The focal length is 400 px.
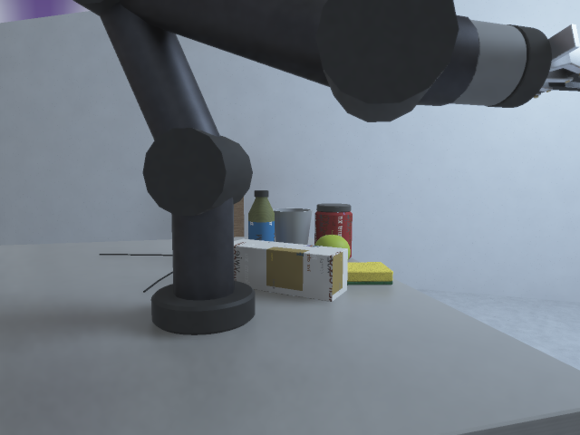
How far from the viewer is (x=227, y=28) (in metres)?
0.400

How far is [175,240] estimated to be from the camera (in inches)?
20.14

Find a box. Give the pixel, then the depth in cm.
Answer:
(292, 268), 64.0 cm

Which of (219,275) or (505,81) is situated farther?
(219,275)

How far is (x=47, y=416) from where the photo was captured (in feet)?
1.057

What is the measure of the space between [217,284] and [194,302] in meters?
0.035

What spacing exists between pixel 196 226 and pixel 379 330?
0.261 metres

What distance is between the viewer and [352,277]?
70.6cm

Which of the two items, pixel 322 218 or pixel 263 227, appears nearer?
pixel 263 227

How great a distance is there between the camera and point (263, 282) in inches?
26.28

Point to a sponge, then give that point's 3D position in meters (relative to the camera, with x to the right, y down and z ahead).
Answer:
(369, 274), at (0.139, 0.099, 0.707)

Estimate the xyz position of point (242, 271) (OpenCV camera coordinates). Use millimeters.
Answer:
(-81, 91, 684)

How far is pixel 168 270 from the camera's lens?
807 millimetres

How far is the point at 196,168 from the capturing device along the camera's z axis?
47.0 cm

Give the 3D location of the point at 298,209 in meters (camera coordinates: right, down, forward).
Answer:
(0.020, -0.018, 0.945)

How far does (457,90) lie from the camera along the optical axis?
357mm

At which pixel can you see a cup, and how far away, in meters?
(292, 225), 0.867 meters

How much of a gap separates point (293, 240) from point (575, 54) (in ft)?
1.947

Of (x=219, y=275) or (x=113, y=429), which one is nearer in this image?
(x=113, y=429)

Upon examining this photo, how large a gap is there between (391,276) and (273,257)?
21.6 cm
